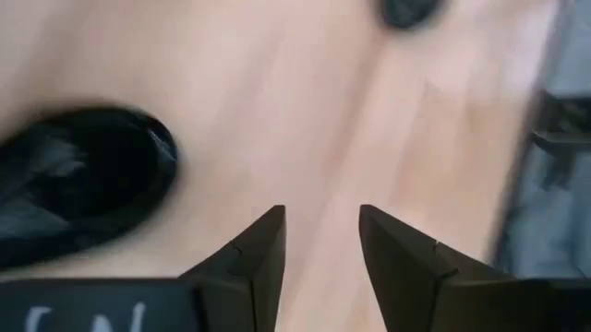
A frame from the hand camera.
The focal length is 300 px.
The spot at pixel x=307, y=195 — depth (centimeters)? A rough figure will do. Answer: It's about 16 cm away.
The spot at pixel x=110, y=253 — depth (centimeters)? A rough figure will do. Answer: It's about 12 cm away.
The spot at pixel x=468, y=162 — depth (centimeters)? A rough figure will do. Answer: It's about 24 cm away.
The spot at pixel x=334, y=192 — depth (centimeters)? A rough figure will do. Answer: It's about 17 cm away.
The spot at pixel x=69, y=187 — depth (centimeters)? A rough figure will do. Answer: It's about 11 cm away.
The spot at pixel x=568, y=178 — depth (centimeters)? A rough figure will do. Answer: It's about 26 cm away.
